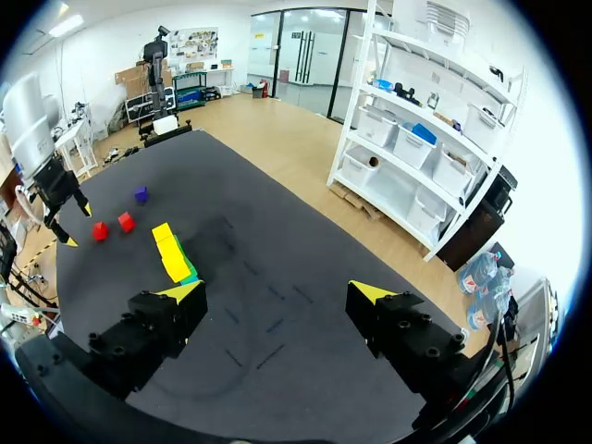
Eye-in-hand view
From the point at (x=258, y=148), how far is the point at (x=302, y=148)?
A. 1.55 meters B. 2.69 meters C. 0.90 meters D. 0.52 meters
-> D
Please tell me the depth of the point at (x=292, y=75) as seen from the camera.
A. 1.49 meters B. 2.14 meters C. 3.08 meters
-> C
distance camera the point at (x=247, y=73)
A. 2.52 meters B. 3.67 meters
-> B
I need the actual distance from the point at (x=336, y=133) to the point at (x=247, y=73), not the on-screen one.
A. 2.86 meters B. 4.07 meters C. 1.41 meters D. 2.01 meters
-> A
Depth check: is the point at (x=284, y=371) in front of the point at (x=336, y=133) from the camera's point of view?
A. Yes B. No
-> A
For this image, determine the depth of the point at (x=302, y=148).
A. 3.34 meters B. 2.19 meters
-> B
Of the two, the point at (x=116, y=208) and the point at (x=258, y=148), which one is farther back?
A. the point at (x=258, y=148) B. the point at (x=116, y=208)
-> A
